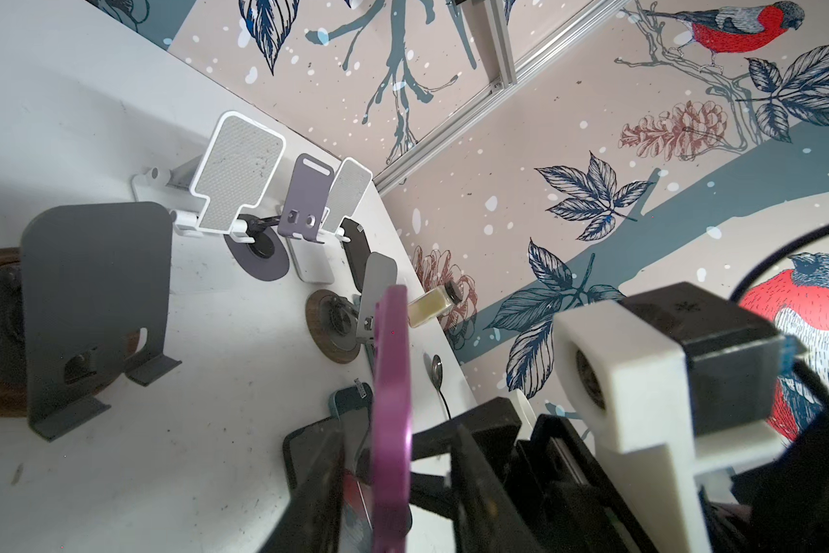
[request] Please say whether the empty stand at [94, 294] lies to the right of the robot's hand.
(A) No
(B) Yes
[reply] (A)
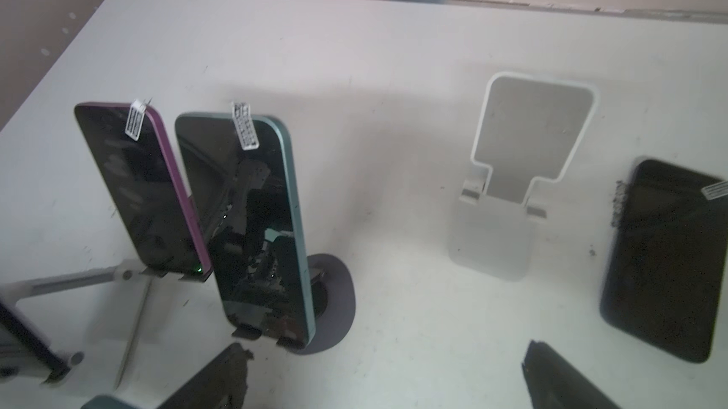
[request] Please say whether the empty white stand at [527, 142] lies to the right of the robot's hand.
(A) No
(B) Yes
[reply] (B)
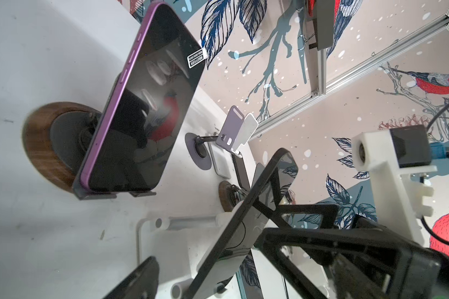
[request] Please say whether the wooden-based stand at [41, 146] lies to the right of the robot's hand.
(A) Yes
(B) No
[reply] (B)
